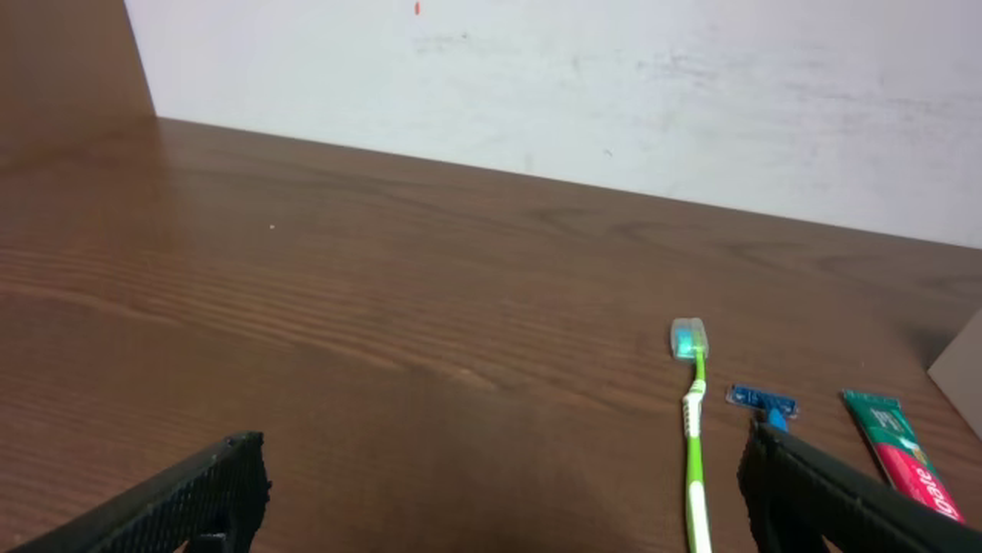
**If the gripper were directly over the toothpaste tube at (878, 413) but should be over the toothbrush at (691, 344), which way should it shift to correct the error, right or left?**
left

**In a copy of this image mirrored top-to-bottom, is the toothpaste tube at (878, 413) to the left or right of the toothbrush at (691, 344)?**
right

